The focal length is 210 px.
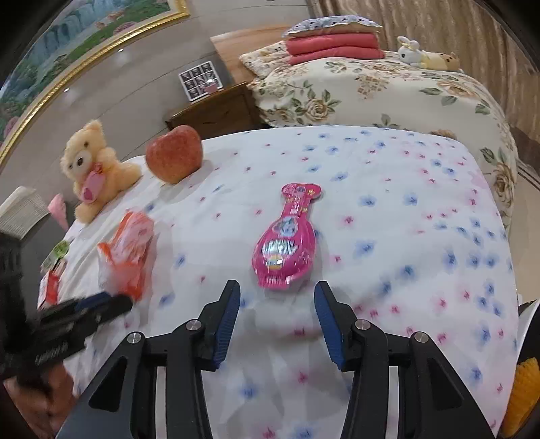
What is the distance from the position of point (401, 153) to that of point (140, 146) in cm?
155.2

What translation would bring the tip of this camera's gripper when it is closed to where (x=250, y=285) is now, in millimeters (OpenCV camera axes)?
(-18, 0, 9)

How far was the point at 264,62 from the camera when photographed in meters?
1.072

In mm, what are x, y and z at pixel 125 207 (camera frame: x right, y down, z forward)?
(-263, -43, 297)

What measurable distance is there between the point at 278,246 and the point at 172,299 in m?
0.096

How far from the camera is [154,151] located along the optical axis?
0.755ft

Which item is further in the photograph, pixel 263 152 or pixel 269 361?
pixel 263 152

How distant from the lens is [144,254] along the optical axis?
0.639 feet

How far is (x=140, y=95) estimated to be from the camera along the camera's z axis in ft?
3.155

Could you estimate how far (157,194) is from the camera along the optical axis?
0.917 ft

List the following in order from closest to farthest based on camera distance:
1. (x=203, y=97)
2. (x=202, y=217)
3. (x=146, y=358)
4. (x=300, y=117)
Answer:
(x=146, y=358) < (x=202, y=217) < (x=300, y=117) < (x=203, y=97)

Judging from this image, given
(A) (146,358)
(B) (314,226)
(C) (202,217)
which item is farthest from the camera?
(C) (202,217)

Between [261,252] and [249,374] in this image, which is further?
[261,252]

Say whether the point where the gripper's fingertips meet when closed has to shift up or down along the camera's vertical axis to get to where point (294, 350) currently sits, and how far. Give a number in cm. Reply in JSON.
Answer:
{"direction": "down", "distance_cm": 2.9}

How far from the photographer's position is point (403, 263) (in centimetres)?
11.4

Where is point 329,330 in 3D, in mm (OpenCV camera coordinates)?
(25, 44, 84)

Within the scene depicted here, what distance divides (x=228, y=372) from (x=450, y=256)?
16.1 cm

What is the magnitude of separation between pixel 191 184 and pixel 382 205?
232 millimetres

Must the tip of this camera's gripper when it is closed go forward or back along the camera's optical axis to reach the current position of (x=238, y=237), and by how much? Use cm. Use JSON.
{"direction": "forward", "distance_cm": 4.3}

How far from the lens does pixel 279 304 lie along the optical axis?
0.123 metres

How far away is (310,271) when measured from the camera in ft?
0.435

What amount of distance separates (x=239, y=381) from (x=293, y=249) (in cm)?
8.9

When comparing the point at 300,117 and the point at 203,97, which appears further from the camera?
the point at 203,97

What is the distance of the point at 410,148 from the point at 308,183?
0.438 ft

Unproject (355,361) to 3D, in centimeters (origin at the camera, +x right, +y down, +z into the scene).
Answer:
(3.0, 4.8, 6.2)

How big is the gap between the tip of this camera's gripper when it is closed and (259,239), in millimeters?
48

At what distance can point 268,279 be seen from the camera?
126 millimetres
